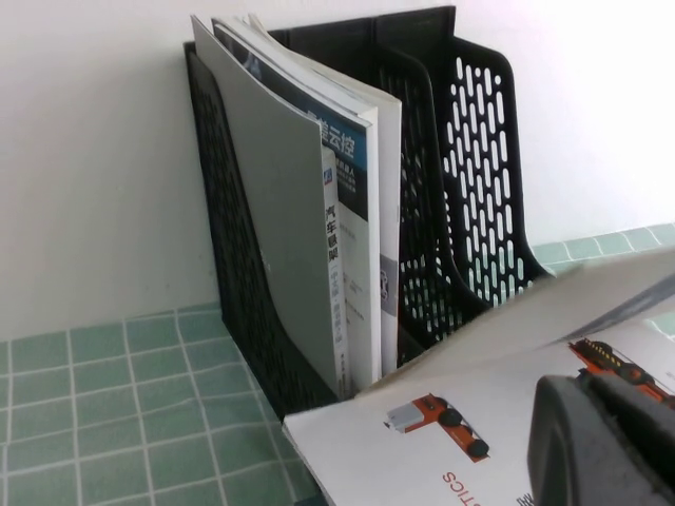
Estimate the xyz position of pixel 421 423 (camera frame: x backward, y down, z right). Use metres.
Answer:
(-0.362, 0.092, 0.046)

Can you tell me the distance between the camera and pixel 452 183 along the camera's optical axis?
2.073 ft

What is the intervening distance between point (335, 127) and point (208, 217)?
28.5 cm

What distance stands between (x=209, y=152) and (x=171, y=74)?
70 mm

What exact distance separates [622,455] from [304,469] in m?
0.426

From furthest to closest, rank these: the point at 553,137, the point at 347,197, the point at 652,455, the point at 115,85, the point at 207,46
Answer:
the point at 553,137 → the point at 115,85 → the point at 207,46 → the point at 347,197 → the point at 652,455

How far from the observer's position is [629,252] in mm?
803

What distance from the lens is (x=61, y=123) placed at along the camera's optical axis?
0.510 metres

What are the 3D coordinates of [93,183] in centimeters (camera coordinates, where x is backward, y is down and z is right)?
(-54.2, -6.4, -20.7)

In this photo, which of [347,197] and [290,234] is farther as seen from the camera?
[290,234]

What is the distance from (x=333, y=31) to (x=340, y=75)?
0.624 feet

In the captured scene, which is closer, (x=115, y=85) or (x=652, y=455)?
(x=652, y=455)

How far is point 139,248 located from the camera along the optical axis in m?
0.588

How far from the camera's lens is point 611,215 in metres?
0.819

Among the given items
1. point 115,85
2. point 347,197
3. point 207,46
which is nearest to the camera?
point 347,197

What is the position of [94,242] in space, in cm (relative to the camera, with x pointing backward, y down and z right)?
(-56.9, -1.5, -21.7)

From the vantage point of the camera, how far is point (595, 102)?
71.0 cm

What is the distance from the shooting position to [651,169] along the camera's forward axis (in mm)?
798

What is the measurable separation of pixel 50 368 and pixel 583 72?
0.598m

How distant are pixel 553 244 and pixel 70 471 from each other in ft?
1.957

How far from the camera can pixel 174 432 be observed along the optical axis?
1.659ft

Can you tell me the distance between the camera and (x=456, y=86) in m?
0.588

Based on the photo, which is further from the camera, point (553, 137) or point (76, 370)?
point (553, 137)
